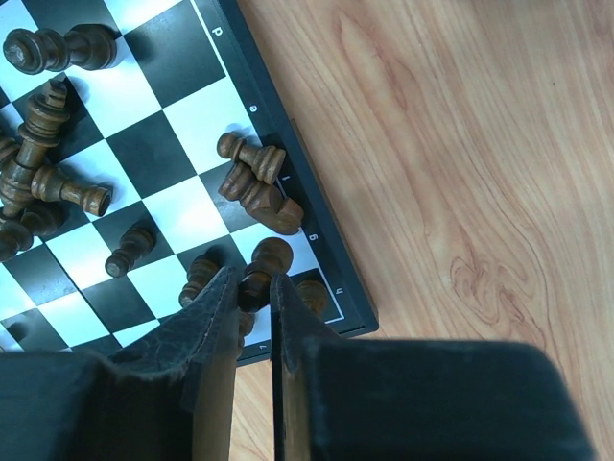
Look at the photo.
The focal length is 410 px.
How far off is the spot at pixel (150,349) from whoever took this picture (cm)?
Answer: It's roughly 7.4 cm from the lens.
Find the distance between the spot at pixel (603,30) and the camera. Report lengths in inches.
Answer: Its depth is about 6.5 in.
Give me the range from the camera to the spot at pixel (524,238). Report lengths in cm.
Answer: I'd estimate 20.5 cm.
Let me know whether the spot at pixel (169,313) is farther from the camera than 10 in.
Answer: No
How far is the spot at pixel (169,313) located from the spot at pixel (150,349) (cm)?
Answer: Around 15.2 cm, point to point.
